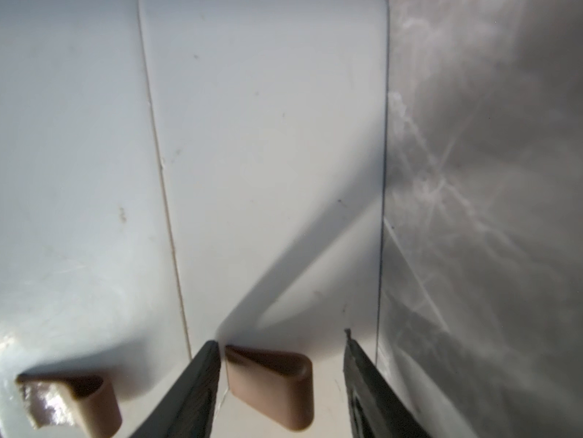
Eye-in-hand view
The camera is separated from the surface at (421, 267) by 7.4 centimeters.
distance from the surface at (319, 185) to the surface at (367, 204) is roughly 1.8 centimeters
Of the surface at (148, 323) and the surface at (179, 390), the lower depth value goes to the surface at (179, 390).
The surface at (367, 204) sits 8.8 centimeters from the camera.
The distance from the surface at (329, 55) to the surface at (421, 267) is 6.6 centimeters.
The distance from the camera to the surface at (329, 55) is 7.6 centimeters.
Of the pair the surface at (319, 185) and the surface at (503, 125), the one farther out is the surface at (319, 185).
